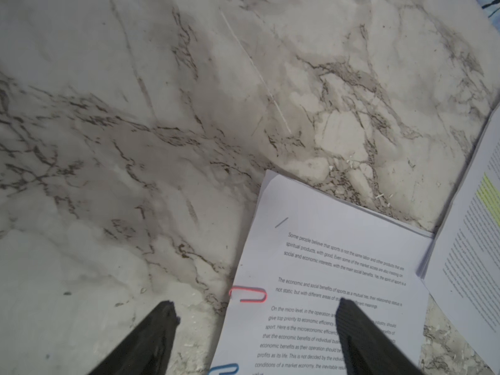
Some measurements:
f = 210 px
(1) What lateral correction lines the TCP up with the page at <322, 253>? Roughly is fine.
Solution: 2 inches to the right
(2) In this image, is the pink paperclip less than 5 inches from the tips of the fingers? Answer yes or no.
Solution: yes
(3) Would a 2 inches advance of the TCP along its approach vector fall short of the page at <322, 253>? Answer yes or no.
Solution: yes
